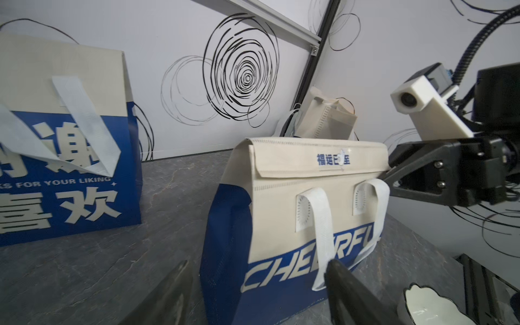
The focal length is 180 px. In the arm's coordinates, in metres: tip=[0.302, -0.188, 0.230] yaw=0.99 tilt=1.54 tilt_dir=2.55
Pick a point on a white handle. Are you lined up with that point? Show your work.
White handle: pixel (103, 146)
Going straight down, the gripper lands: below the image
Error right in the image ≈ -0.199 m
Error up in the image ≈ 0.164 m
Image right, in the arm's axes = (cos(yaw), sin(yaw)) = (cos(0.99), sin(0.99)) = (0.549, 0.836)
Image up, in the arm's axes = (-sin(yaw), cos(yaw)) = (-0.836, 0.549)
Move = error right × image right + error up × image up = -0.199 × (0.549, 0.836) + 0.164 × (-0.836, 0.549) = (-0.246, -0.076) m
Goal = tip + move = (0.302, -0.188) + (-0.246, -0.076) = (0.056, -0.264) m
Distance to move = √((-0.246)² + (-0.076)²) = 0.257 m
Lined up (within 0.02 m)? 0.257 ≥ 0.02, so no
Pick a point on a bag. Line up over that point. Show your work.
Bag: pixel (71, 179)
Going straight down, the gripper lands: below the image
Error right in the image ≈ -0.231 m
Error up in the image ≈ 0.144 m
Image right, in the arm's axes = (cos(yaw), sin(yaw)) = (cos(0.99), sin(0.99)) = (0.549, 0.836)
Image up, in the arm's axes = (-sin(yaw), cos(yaw)) = (-0.836, 0.549)
Move = error right × image right + error up × image up = -0.231 × (0.549, 0.836) + 0.144 × (-0.836, 0.549) = (-0.247, -0.114) m
Goal = tip + move = (0.302, -0.188) + (-0.247, -0.114) = (0.055, -0.302) m
Distance to move = √((-0.247)² + (-0.114)²) = 0.272 m
Lined up to begin with (within 0.02 m)? 0.272 ≥ 0.02, so no
